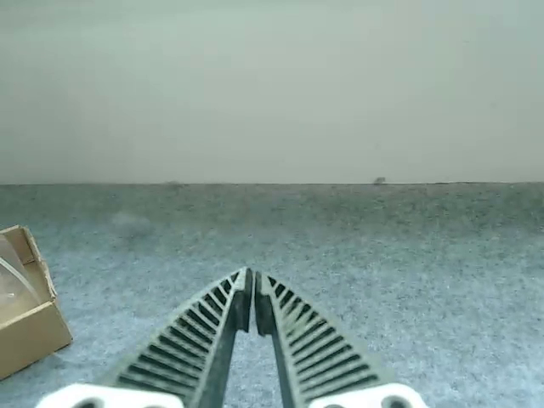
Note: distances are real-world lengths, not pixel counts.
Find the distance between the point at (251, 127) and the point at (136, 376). about 40.0 centimeters
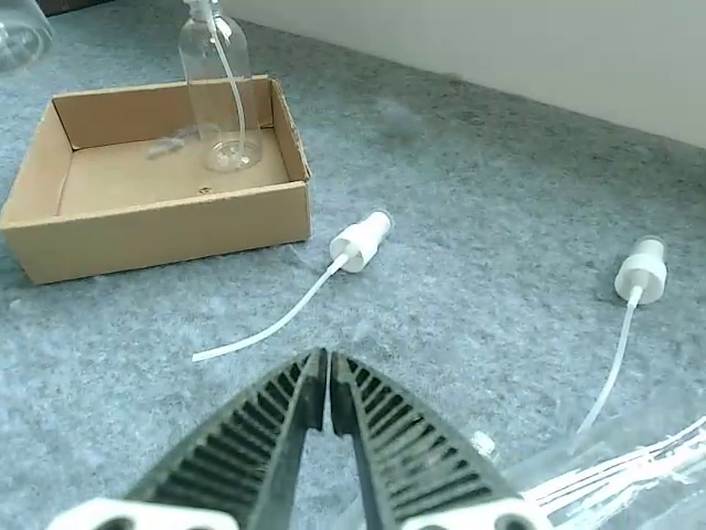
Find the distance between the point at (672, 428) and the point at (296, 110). about 34.6 centimeters
